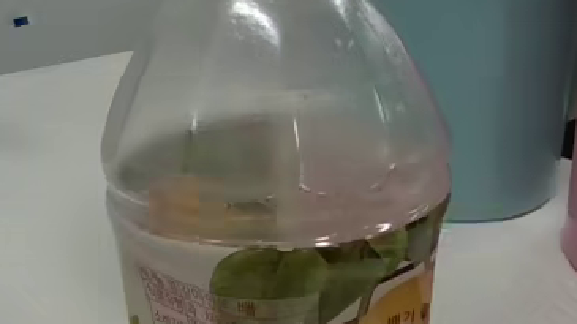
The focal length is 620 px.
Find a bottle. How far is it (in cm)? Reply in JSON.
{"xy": [275, 199], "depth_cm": 9.6}
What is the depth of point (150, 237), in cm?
10.3
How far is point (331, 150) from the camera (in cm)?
9.6
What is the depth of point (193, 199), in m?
0.10
